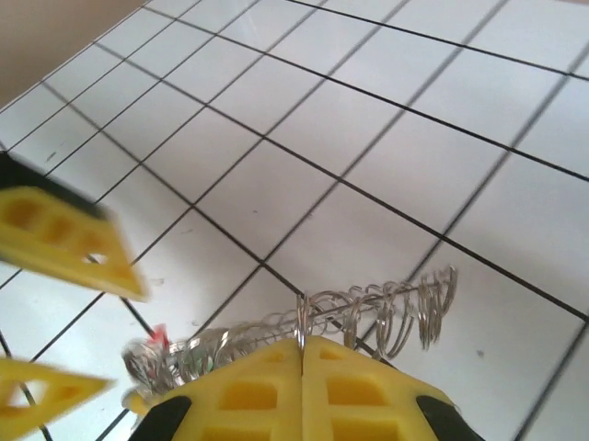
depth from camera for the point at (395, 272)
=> Maybe 26.7 centimeters.
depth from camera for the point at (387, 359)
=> Maybe 23.9 centimeters.
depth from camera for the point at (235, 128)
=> Maybe 38.8 centimeters.
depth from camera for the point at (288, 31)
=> Maybe 45.7 centimeters.
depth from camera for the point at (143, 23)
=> Maybe 56.3 centimeters.
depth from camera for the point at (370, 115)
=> Maybe 35.1 centimeters.
